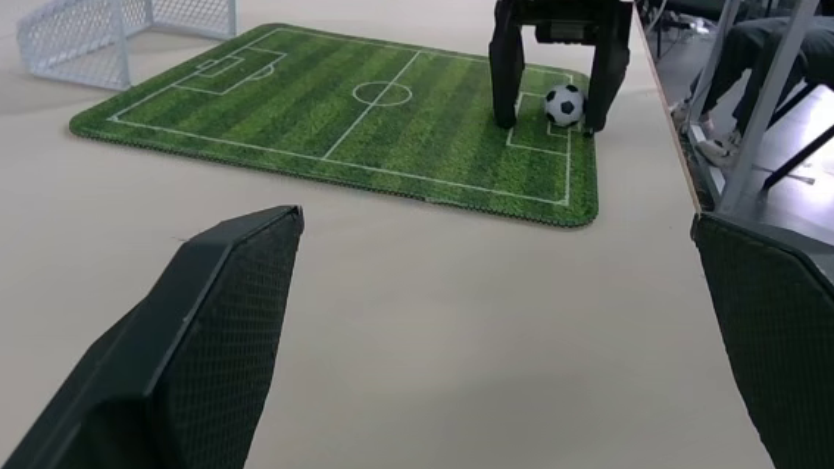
[request] would the soccer ball be more than 8.8mm across
[reply] Yep.
